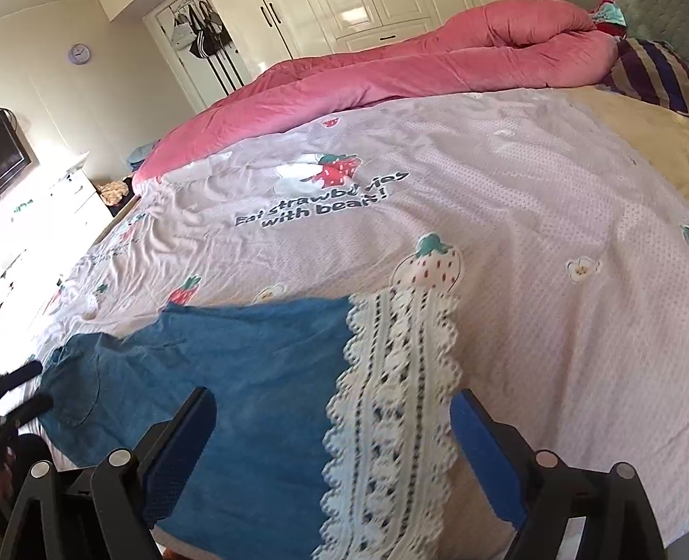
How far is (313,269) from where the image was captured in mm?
302

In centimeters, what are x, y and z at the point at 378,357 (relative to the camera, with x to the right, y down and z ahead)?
(1.9, 4.2, 16.9)

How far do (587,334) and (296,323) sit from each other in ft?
0.628

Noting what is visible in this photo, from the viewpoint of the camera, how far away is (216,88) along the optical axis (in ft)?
9.405

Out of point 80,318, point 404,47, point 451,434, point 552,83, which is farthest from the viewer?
point 404,47

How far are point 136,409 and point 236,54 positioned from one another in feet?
11.584

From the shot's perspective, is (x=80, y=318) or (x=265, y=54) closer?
(x=80, y=318)

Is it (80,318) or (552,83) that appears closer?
(80,318)

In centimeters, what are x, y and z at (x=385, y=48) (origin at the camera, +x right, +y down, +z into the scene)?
(16.9, -91.7, 101.0)

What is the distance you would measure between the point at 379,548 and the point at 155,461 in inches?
4.76

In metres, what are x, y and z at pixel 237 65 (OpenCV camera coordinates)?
(-1.084, -2.287, 2.675)

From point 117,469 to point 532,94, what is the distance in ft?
2.494

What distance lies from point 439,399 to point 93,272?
799mm

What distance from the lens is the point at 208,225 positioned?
0.485 metres

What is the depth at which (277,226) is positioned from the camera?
389 mm

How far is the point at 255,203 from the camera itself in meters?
0.469

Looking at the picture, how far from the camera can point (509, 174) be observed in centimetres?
29.2

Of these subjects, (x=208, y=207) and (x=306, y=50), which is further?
(x=306, y=50)

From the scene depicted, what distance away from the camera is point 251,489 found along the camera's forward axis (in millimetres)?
161

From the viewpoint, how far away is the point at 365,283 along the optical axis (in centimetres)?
25.3

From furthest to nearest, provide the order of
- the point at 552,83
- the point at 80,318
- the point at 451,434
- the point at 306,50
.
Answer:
the point at 306,50, the point at 552,83, the point at 80,318, the point at 451,434

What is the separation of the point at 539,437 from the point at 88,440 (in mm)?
401

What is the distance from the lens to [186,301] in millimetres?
356
